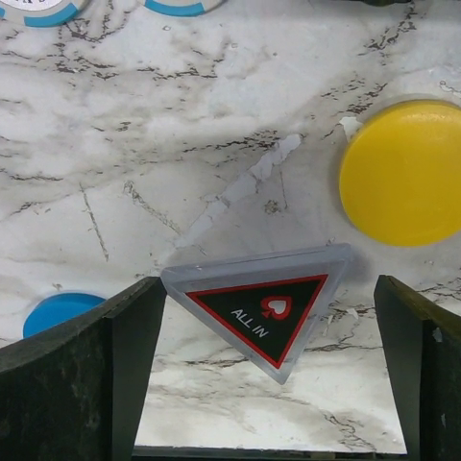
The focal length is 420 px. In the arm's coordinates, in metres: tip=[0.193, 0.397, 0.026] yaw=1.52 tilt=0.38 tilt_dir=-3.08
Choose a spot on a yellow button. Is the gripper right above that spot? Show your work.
Yellow button: at (417, 168)
Where the gripper would land: (272, 273)
Offset right in the picture ~ 0.047 m
Offset up in the picture ~ 0.042 m
Picture right, in the arm's axes = (cos(yaw), sin(yaw)) = (cos(1.52), sin(1.52)) = (0.051, 0.999)
Picture up, in the arm's axes = (-sin(yaw), cos(yaw)) = (-0.999, 0.051)
Move = offset right * picture right + offset up * picture up = 0.047 * (0.051, 0.999) + 0.042 * (-0.999, 0.051) = (-0.040, 0.049) m
Target = tip + move = (0.193, 0.397) + (-0.040, 0.049) = (0.153, 0.446) m
Length of the move = sqrt((-0.040)**2 + 0.049**2) = 0.063 m
Lined up (within 0.02 m)? 0.063 >= 0.02, so no
